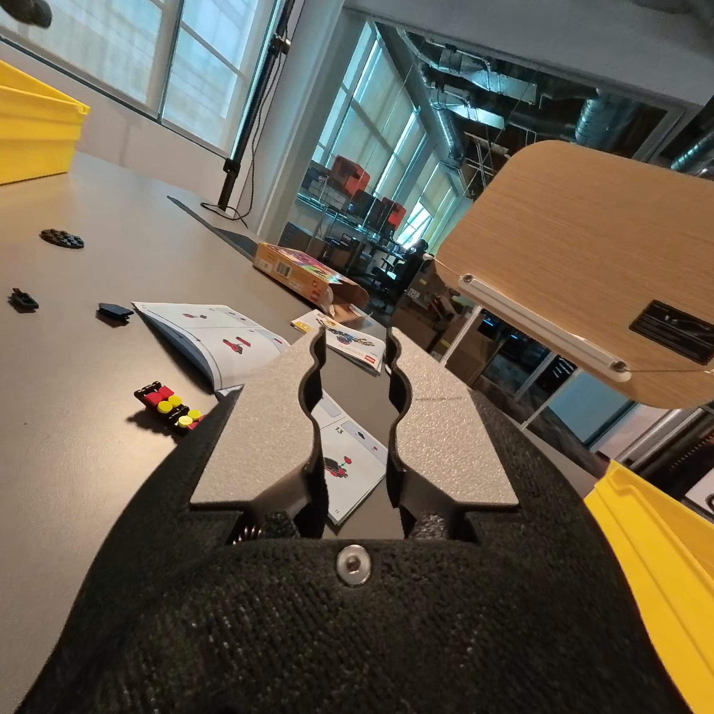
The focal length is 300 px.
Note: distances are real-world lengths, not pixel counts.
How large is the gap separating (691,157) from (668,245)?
327.9cm

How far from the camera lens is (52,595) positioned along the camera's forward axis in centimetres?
10.9

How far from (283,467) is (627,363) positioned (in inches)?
14.88

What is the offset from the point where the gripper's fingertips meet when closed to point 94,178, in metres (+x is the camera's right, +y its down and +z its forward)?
(-0.459, -0.299, 0.371)

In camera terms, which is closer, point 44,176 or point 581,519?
point 581,519

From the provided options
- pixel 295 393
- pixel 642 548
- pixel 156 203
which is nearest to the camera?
pixel 295 393

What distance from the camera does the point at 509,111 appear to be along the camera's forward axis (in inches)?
140.69

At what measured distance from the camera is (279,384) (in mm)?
97

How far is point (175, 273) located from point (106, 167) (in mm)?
471

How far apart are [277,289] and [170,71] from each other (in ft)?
10.493

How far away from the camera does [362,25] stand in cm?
287.8

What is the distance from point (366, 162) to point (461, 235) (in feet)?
17.396

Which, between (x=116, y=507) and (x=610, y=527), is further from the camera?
(x=610, y=527)

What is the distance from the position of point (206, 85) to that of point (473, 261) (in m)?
3.504

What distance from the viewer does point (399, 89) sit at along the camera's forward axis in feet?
14.568

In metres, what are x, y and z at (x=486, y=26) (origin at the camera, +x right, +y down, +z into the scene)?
(0.985, -2.510, 2.276)

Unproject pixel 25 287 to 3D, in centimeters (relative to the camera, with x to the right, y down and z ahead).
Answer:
(-25.3, -5.3, 22.8)

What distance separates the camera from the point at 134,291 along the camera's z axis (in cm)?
29.6

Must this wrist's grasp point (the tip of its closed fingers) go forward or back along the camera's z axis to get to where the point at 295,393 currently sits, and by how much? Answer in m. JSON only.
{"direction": "back", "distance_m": 0.060}

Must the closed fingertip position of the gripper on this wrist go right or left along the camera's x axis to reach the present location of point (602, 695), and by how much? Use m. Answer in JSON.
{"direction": "right", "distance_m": 0.031}

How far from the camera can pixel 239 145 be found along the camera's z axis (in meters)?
0.818

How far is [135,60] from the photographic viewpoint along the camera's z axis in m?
2.214

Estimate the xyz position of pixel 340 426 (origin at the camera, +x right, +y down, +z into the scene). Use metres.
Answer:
(-0.015, 0.064, 0.275)

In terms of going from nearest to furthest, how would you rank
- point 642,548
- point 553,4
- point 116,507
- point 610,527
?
1. point 116,507
2. point 642,548
3. point 610,527
4. point 553,4

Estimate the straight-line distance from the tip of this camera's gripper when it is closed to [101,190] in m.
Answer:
0.591

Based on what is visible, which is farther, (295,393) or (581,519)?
(295,393)

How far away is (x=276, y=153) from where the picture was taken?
10.192ft
